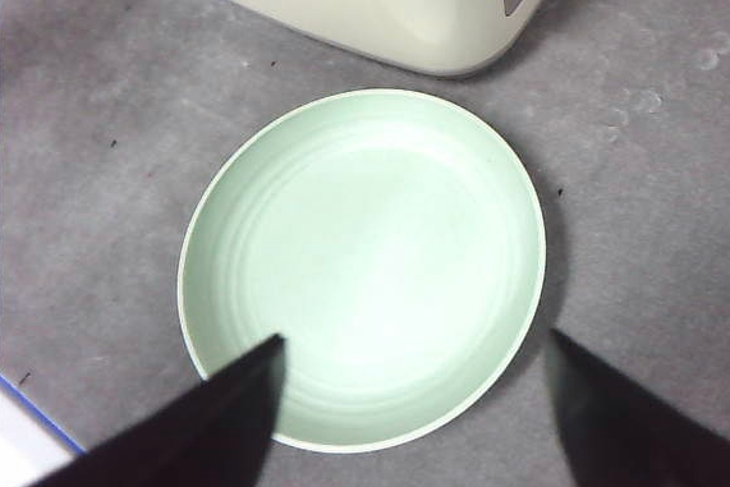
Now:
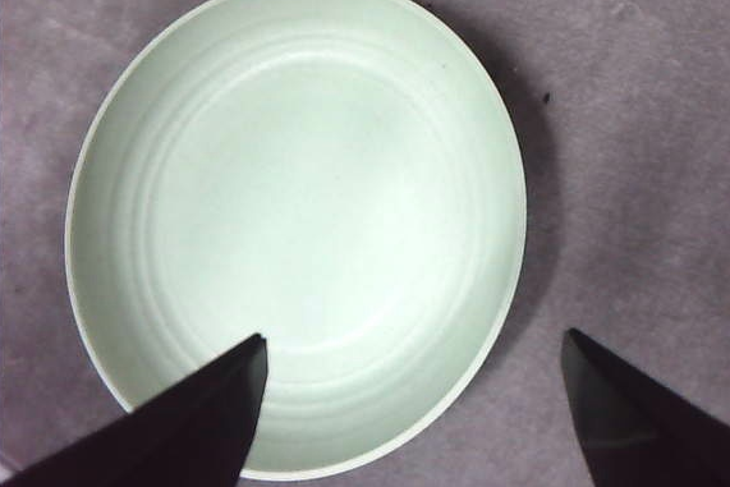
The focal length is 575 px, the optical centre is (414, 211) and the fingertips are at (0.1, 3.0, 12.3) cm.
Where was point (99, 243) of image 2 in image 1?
[205, 262]
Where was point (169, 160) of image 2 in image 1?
[267, 208]
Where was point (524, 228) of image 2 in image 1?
[542, 276]
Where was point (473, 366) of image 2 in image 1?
[490, 379]
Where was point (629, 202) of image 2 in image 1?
[617, 269]
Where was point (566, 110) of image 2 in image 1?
[574, 201]
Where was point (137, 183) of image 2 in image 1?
[240, 222]
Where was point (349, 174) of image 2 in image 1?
[408, 231]
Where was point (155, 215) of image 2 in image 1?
[249, 248]
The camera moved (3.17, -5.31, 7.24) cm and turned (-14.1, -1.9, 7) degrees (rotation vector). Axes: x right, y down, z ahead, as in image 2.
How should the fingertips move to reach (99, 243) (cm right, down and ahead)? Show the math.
In image 1: (205, 262)
Lens distortion: small
Corrected for the turn = (205, 262) rotated by (14.1, 1.9, -7) degrees = (225, 144)
Shift in x = 225 - 99 = 126 px
Pixels from centre = 225 - 414 = -189 px
Depth = (focal length * move right - pixels from centre * move ahead) / shift = (575 * 3.17 - (-189) * 7.24) / 126 = (1822.75 - (-1368.36)) / 126 = 3191.11 / 126 = 25.3 cm
Right of the camera = (x - centre x) * depth / focal length = (99 - 414) * 25.3 / 575 = -13.9 cm
Down from the camera = (y - centre y) * depth / focal length = (243 - 211) * 25.3 / 575 = 1.4 cm
Offset = (right, down, depth) - fingertips = (-13.9, 1.4, 25.3) - (0.1, 3.0, 12.3) = (-14.0, -1.6, 13.0) cm
Is that point where the fingertips would close? no
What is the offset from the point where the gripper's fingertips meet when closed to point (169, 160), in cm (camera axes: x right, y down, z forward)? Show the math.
In image 1: (267, 208)
Lens distortion: small
Corrected for the turn = (267, 208) rotated by (14.1, 1.9, -7) degrees = (275, 82)
Shift in x = 275 - 169 = 106 px
Pixels from centre = 275 - 414 = -139 px
Depth = (focal length * move right - pixels from centre * move ahead) / shift = (575 * 3.17 - (-139) * 7.24) / 106 = (1822.75 - (-1006.36)) / 106 = 2829.11 / 106 = 26.7 cm
Right of the camera = (x - centre x) * depth / focal length = (169 - 414) * 26.7 / 575 = -11.4 cm
Down from the camera = (y - centre y) * depth / focal length = (160 - 211) * 26.7 / 575 = -2.4 cm
Offset = (right, down, depth) - fingertips = (-11.4, -2.4, 26.7) - (0.1, 3.0, 12.3) = (-11.5, -5.4, 14.4) cm
Is that point where the fingertips would close? no
